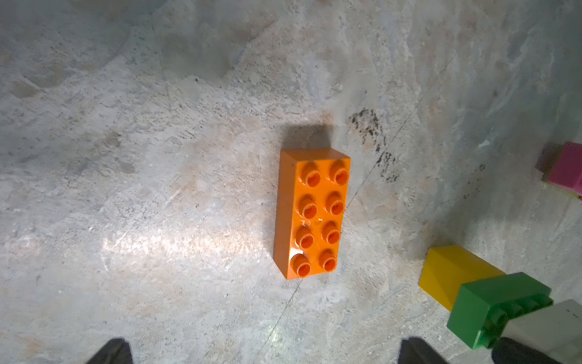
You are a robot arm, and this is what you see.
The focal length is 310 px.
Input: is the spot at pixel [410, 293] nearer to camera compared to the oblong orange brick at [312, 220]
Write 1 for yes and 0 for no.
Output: 0
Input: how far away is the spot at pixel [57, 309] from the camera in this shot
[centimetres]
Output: Depth: 14 cm.
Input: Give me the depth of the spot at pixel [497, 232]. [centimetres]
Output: Somewhere near 29 cm.
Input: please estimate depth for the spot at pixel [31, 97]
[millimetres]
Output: About 110 mm.
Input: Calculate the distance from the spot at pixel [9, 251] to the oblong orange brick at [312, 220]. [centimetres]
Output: ~13 cm
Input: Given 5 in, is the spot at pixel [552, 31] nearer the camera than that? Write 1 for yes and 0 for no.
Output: 0
